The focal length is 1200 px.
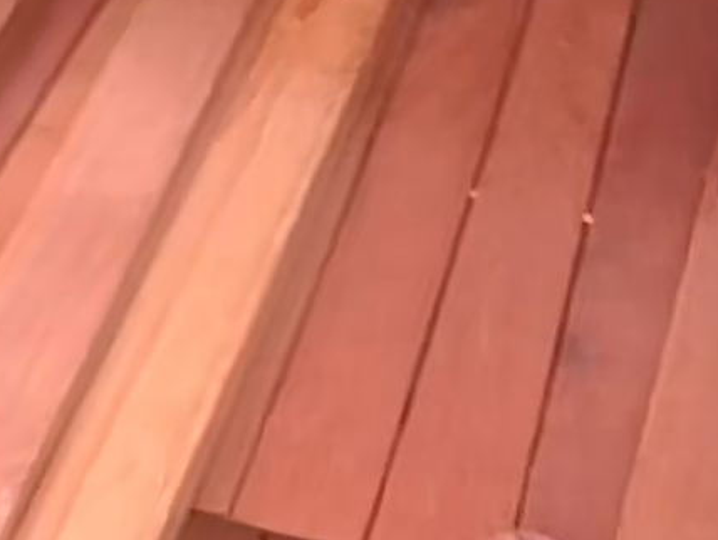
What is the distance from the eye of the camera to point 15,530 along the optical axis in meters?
0.562

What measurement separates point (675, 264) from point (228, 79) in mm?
274

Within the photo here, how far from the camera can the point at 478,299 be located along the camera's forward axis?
647mm

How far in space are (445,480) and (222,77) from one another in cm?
26.5

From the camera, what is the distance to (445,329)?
2.094 feet

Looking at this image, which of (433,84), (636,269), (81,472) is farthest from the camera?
(433,84)

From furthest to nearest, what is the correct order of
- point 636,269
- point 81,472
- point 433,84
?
point 433,84 > point 636,269 > point 81,472

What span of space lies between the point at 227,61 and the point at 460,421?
0.830ft

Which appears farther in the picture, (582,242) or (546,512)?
(582,242)

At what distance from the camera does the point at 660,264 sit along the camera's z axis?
2.114 ft

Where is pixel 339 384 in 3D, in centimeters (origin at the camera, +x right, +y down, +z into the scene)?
(-0.9, 5.8, 62.0)

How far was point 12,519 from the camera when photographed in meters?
0.564

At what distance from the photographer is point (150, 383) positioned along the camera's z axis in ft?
1.979

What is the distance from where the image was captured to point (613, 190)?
677mm

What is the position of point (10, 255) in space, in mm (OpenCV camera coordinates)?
(-175, -8, 631)

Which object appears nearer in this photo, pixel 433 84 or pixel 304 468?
pixel 304 468

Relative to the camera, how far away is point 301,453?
0.602 meters

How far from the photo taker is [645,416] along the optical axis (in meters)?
0.598

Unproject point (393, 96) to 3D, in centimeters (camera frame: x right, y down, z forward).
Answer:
(2.1, -10.4, 71.2)

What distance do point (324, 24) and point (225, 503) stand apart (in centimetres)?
29.3

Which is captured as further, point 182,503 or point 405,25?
point 405,25

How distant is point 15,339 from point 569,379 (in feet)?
0.900
